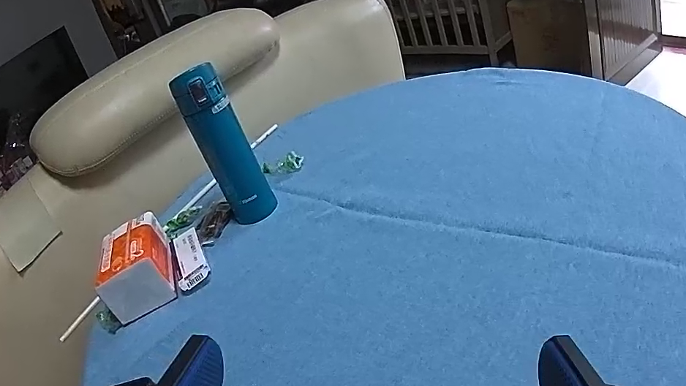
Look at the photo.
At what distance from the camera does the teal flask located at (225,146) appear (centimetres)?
I'd estimate 50.7 centimetres.
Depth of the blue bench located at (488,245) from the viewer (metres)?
About 0.416 metres from the camera.
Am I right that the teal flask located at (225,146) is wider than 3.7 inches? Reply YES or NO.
NO
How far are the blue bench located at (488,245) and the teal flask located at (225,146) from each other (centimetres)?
~31.9 centimetres
